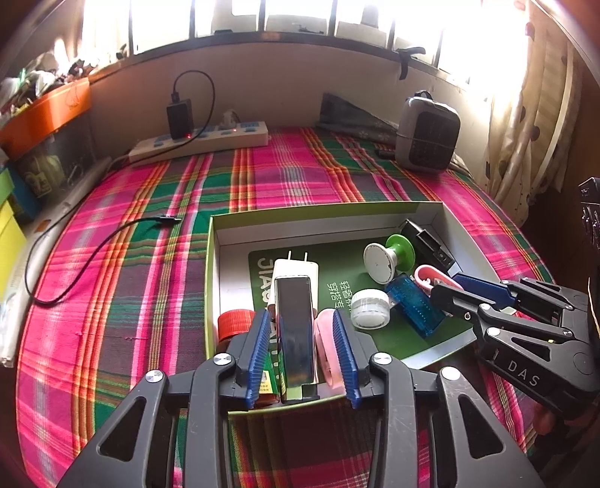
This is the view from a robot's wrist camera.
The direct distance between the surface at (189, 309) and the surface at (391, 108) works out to 55 cm.
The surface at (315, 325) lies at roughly 13 cm from the camera.
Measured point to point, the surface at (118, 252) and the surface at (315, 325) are 21 cm apart.
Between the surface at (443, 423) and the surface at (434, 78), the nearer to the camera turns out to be the surface at (443, 423).
